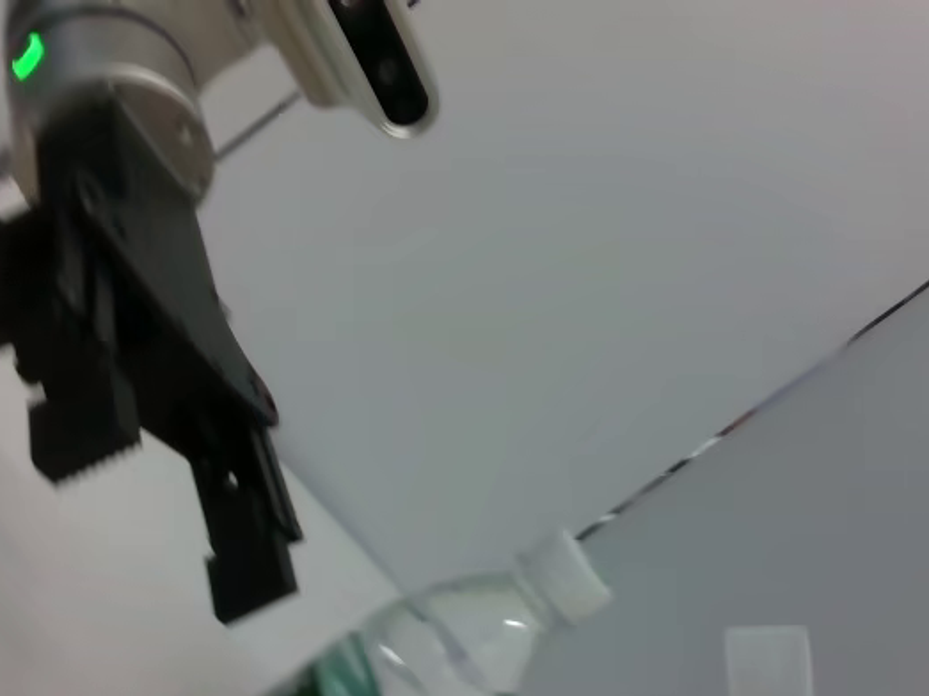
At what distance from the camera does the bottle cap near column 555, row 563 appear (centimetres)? In this image, the depth of the bottle cap near column 555, row 563 is roughly 36.7 cm.
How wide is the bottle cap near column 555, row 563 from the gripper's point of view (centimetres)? The width of the bottle cap near column 555, row 563 is 1.9 cm.
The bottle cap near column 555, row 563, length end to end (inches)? Measured along its longest side, the bottle cap near column 555, row 563 is about 1.2 in.
